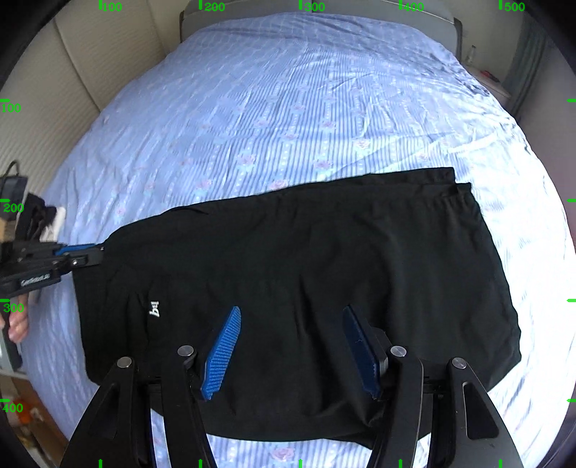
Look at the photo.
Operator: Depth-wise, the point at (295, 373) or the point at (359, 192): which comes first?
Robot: The point at (295, 373).
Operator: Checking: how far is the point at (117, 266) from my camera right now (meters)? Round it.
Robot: About 0.22 meters.
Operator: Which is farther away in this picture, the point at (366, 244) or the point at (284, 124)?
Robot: The point at (284, 124).
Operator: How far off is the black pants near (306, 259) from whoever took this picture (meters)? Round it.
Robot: About 0.22 meters.
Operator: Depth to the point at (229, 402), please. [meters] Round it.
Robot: About 0.17 meters.
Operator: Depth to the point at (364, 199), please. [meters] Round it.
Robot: About 0.25 meters.
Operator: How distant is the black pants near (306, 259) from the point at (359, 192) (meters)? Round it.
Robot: About 0.11 meters.
